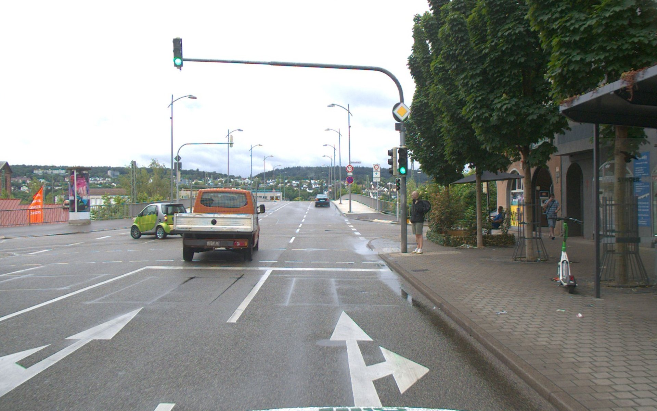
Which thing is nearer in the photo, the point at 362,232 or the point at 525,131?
the point at 525,131

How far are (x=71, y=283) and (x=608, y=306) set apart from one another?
9514 mm

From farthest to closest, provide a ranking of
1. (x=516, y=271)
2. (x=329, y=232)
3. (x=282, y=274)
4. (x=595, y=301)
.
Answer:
(x=329, y=232)
(x=282, y=274)
(x=516, y=271)
(x=595, y=301)

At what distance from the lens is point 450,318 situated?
24.9 ft

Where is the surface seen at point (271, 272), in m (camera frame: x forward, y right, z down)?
(12.65, -1.43, 1.53)

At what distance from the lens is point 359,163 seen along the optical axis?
46.3 m

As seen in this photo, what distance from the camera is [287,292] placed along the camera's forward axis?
32.1 feet

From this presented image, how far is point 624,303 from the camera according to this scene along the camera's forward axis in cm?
785

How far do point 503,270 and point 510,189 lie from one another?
1650cm

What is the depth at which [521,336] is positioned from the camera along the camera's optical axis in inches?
244

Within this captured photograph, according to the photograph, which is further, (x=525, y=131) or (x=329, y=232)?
(x=329, y=232)

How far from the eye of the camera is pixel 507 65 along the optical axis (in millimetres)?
13063

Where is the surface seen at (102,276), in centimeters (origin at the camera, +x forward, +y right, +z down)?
(1196, -501, 153)

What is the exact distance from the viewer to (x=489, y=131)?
13.7 m

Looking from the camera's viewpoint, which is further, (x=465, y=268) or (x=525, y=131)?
(x=525, y=131)

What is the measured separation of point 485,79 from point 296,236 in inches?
527

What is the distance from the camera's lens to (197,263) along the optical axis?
1424 centimetres

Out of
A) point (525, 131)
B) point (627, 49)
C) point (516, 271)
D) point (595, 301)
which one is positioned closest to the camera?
point (595, 301)

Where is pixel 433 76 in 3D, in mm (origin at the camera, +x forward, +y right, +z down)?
(18877, 3384, -4086)

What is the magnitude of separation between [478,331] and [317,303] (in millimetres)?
2852

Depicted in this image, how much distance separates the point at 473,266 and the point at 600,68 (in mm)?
4889

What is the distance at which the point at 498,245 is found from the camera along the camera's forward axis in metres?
18.5

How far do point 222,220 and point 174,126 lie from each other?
95.7 ft
